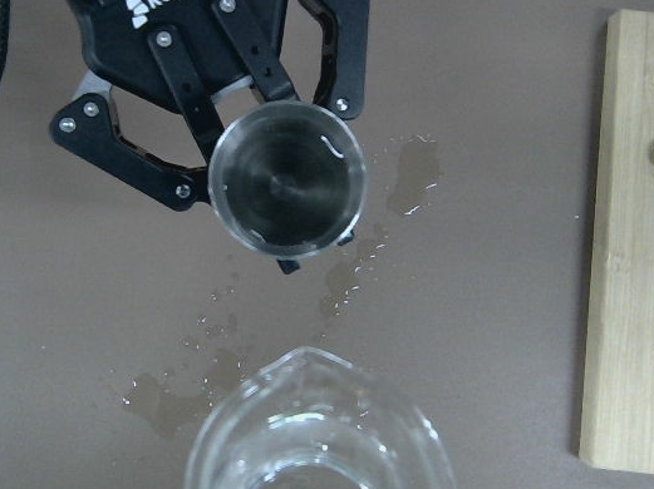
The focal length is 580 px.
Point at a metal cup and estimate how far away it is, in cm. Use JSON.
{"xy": [286, 188], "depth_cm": 18.0}
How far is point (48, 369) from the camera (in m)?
0.423
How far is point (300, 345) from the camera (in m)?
0.421
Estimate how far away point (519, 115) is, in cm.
42.5
